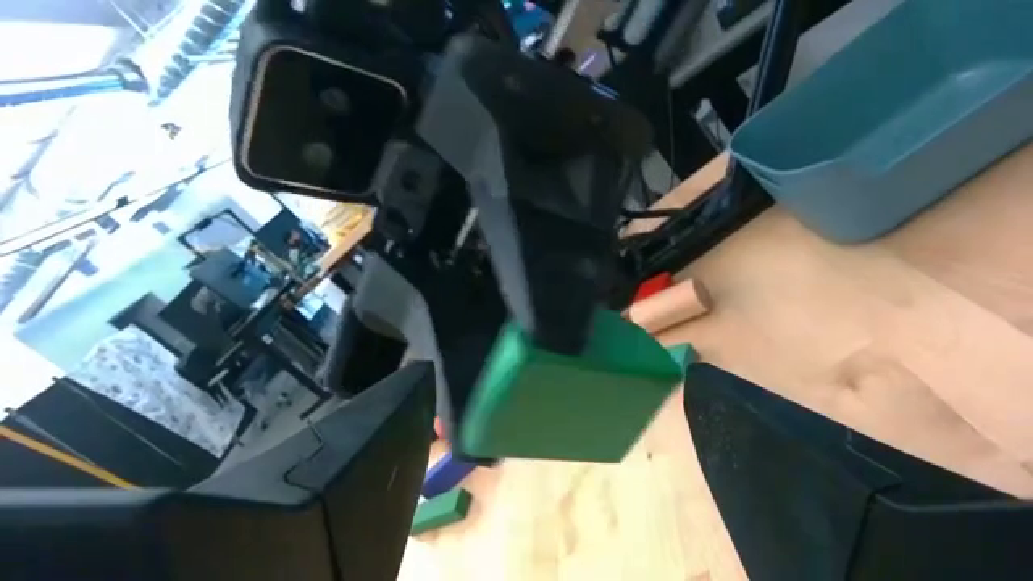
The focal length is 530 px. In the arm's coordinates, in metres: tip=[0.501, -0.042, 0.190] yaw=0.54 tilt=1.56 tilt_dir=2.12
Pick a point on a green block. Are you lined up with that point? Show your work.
Green block: pixel (565, 392)
Where the gripper would land if lowered straight down: (594, 413)
Offset right in the picture ≈ 0.002 m
Offset up in the picture ≈ -0.008 m (measured in the arm's xy plane; from this camera angle, the point appears above the landing spot)
Picture right, in the arm's axes = (cos(yaw), sin(yaw)) = (cos(0.54), sin(0.54)) = (0.858, 0.514)
Picture up, in the arm's axes = (-sin(yaw), cos(yaw)) = (-0.514, 0.858)
Move = offset right × picture right + offset up × picture up = 0.002 × (0.858, 0.514) + (-0.008) × (-0.514, 0.858) = (0.006, -0.006) m
Goal = tip + move = (0.501, -0.042) + (0.006, -0.006) = (0.507, -0.048) m
Length of the move = √(0.006² + (-0.006)²) = 0.008 m
Lined up (within 0.02 m)? 0.008 < 0.02, so yes
